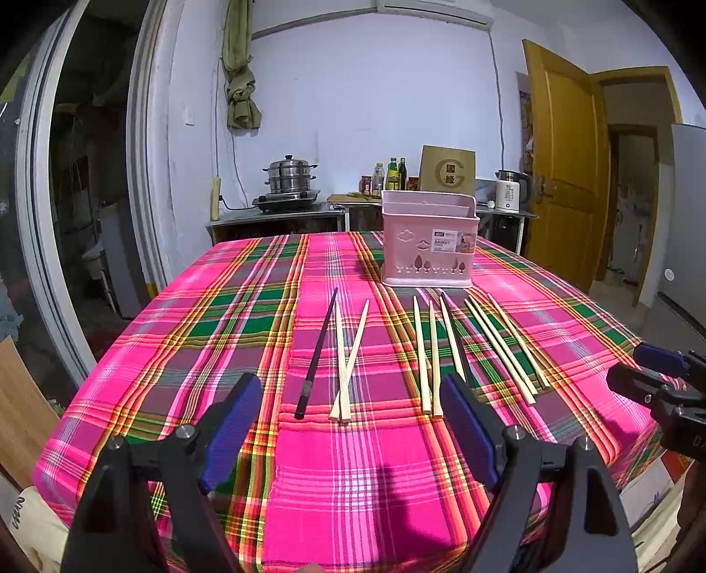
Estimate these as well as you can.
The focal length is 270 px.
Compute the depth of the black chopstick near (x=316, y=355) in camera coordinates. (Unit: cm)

26.2 centimeters

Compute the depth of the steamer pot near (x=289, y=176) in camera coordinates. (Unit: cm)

133.2 centimeters

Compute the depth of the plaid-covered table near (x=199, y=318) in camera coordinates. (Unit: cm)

33.2 centimeters

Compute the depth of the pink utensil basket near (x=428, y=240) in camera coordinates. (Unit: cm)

37.5 centimeters

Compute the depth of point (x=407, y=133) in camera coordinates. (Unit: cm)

148.2 centimeters

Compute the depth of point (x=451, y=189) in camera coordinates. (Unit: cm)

123.3 centimeters

